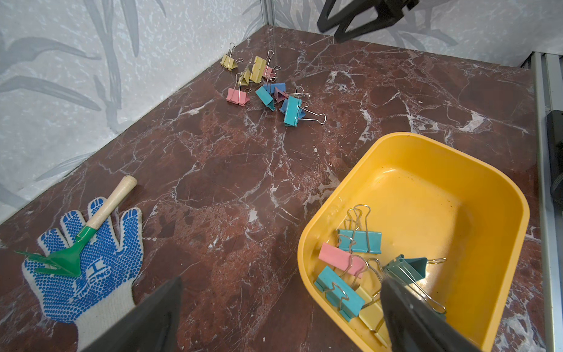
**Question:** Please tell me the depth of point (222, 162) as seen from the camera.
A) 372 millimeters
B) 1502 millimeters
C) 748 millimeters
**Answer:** A) 372 millimeters

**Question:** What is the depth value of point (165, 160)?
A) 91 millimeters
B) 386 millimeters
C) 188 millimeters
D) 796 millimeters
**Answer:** B) 386 millimeters

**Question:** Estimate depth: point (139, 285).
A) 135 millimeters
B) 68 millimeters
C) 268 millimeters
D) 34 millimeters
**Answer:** C) 268 millimeters

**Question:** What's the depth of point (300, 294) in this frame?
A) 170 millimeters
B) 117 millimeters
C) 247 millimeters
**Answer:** C) 247 millimeters

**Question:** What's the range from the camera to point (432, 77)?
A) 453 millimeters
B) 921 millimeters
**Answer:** A) 453 millimeters

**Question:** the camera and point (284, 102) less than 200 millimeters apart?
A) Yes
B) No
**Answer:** B) No

